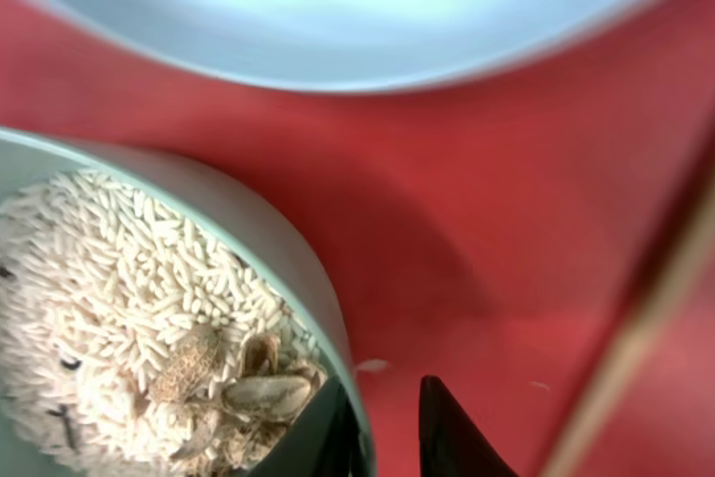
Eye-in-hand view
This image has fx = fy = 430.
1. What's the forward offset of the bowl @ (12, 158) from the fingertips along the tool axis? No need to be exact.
26 millimetres
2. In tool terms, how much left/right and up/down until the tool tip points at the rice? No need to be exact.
73 millimetres left; 16 millimetres up
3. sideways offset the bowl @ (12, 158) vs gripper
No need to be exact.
87 millimetres left
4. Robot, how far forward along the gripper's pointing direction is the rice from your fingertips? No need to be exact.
24 millimetres
